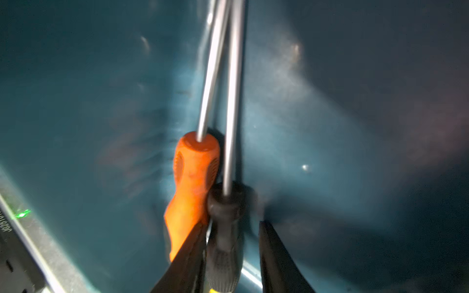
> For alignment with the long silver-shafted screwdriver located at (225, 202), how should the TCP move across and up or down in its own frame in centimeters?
Jog 0.3 cm to the left and 2.5 cm up.
